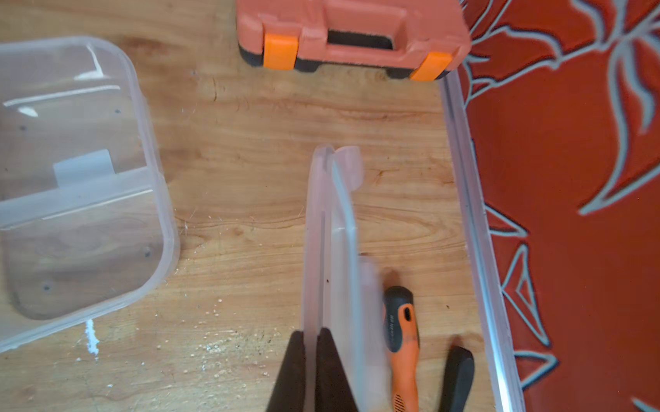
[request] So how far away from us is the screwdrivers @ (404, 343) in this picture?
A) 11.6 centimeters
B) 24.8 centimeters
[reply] B
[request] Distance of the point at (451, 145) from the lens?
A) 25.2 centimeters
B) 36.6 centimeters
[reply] B
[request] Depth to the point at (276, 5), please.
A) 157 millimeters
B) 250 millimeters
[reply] B
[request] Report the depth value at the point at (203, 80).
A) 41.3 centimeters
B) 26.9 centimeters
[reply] B
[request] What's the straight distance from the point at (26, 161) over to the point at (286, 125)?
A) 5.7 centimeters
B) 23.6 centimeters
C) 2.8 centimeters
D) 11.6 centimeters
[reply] B
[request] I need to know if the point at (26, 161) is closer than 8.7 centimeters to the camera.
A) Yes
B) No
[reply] B
